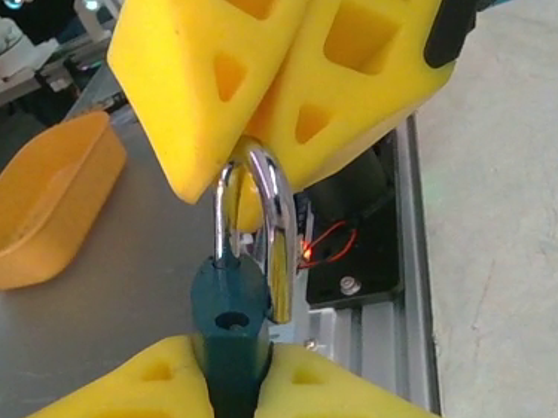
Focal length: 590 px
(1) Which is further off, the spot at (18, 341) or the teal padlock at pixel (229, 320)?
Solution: The farther one is the spot at (18, 341).
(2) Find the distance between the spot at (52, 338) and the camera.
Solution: The depth is 0.544 metres.
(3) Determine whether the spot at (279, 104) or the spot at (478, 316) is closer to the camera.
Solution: It looks like the spot at (279, 104) is nearer.
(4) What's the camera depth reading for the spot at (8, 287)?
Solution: Roughly 0.624 metres from the viewpoint.
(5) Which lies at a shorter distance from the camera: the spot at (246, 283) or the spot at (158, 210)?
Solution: The spot at (246, 283), by the look of it.
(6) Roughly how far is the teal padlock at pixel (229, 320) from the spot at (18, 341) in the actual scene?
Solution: Roughly 0.557 metres.
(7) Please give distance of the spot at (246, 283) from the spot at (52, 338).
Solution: About 0.511 metres, straight-line.
